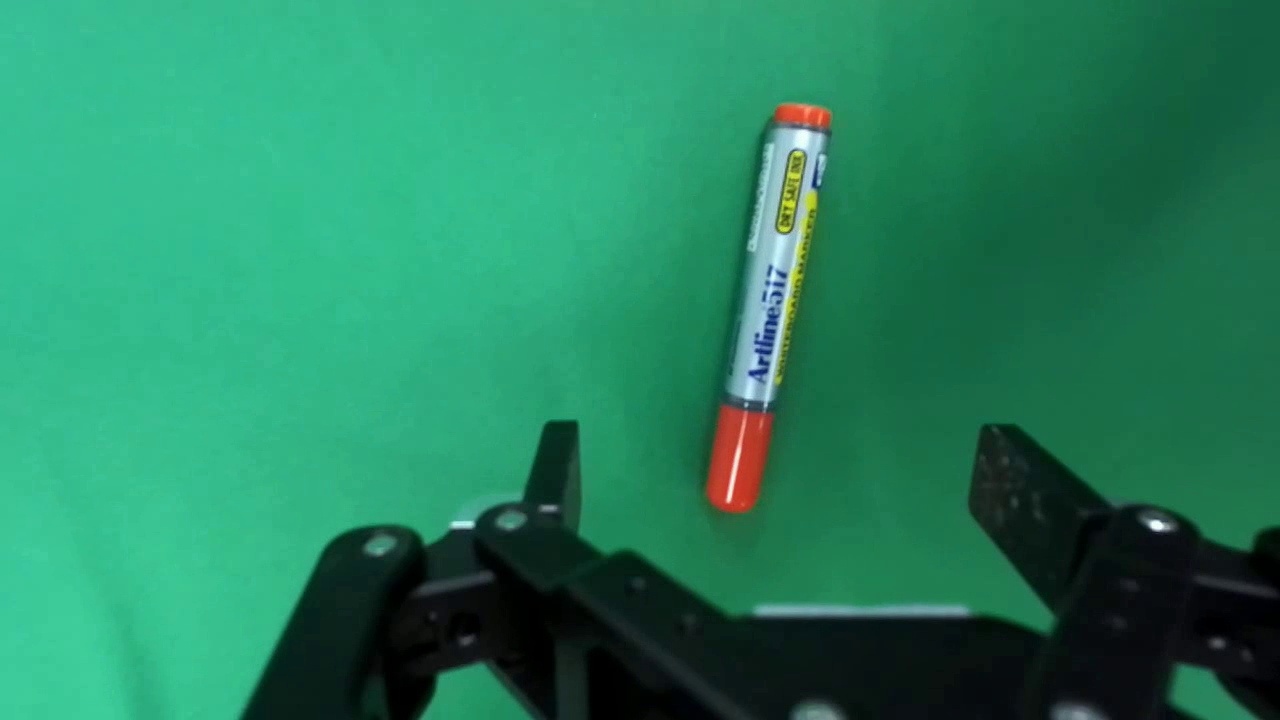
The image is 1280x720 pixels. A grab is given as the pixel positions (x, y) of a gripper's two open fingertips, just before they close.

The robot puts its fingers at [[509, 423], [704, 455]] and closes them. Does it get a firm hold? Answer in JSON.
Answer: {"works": false, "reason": "finger_hits_object"}

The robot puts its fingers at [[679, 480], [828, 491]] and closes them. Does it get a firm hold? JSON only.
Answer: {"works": false, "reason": "off_balance"}

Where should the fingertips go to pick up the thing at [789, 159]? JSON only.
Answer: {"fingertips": [[699, 308], [823, 325]]}

